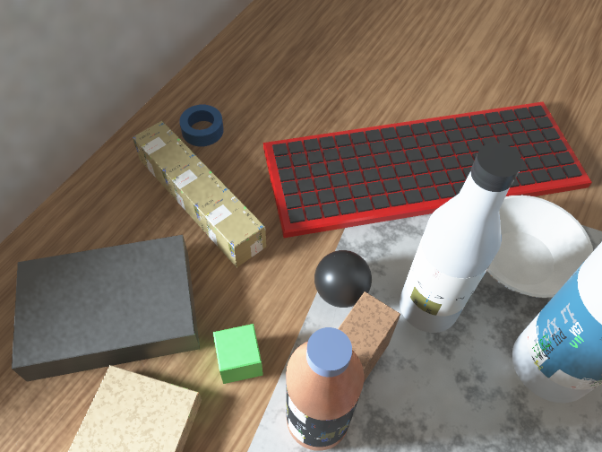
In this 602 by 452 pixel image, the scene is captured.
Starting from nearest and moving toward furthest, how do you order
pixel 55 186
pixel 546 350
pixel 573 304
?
pixel 573 304, pixel 546 350, pixel 55 186

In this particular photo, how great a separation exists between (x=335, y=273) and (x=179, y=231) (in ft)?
0.626

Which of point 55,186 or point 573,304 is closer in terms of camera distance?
point 573,304

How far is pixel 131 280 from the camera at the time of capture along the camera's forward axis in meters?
0.558

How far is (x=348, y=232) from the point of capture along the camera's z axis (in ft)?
2.090

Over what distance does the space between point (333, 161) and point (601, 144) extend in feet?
1.092

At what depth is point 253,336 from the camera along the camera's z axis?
20.84 inches

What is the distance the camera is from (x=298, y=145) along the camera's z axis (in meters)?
0.682

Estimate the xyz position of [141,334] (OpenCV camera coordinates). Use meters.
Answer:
(-0.146, 0.099, 0.528)

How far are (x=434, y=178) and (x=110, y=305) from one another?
37.3cm

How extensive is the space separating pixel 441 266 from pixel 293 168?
249 mm

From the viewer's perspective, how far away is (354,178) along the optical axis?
658mm

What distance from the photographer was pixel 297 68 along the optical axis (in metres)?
0.778

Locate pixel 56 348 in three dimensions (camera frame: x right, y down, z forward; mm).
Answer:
(-221, 111, 519)

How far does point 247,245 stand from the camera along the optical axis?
59.2 centimetres

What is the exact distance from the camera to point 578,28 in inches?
32.84
